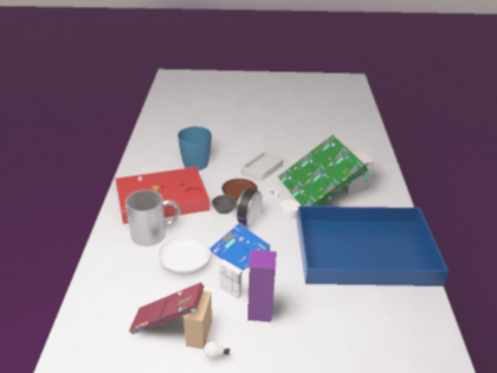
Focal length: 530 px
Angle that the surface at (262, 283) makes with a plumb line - 0 deg
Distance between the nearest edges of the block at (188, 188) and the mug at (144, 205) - 0.014 m
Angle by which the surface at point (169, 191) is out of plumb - 90 deg
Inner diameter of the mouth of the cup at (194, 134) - 0.088 m
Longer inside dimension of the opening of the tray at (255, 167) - 0.100 m
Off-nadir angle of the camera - 56 deg
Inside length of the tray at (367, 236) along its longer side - 0.274 m
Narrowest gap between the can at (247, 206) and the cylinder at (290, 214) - 0.045 m
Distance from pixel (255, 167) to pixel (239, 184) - 0.085 m
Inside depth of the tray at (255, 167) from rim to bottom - 0.015 m
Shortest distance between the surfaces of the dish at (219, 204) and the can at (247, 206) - 0.026 m
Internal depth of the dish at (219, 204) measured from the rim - 0.020 m
